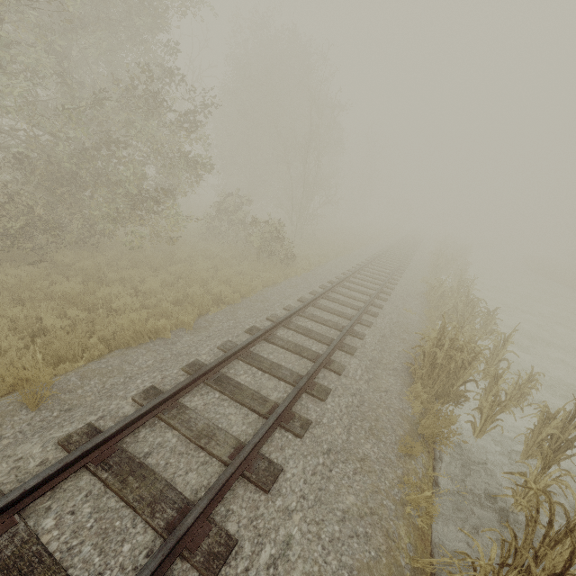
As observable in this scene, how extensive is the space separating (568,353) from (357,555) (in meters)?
14.7

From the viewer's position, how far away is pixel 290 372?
19.0 ft

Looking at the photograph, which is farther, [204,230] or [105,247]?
[204,230]

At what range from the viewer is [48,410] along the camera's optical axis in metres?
4.18

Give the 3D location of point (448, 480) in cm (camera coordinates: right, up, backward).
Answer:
(287, -343, -515)

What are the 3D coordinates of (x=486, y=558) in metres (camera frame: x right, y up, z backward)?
(2.79, -3.80, -4.05)

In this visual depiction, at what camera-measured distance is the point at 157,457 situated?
12.1ft

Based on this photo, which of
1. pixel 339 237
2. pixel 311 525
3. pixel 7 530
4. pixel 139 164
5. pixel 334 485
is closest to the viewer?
pixel 7 530

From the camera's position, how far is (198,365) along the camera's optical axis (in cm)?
542

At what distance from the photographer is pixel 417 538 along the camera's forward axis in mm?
3805

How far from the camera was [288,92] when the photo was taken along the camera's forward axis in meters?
27.9

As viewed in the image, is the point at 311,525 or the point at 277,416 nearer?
the point at 311,525

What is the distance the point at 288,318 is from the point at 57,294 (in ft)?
19.5

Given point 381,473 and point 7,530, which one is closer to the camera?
point 7,530

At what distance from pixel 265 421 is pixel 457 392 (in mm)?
4787

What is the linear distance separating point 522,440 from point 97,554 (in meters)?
8.14

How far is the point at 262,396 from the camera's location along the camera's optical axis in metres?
4.98

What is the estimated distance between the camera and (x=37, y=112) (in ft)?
29.1

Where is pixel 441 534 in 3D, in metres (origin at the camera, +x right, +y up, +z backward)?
(2.26, -3.62, -4.23)

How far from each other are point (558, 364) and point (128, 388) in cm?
1456

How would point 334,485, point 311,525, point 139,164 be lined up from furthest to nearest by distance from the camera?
point 139,164 → point 334,485 → point 311,525
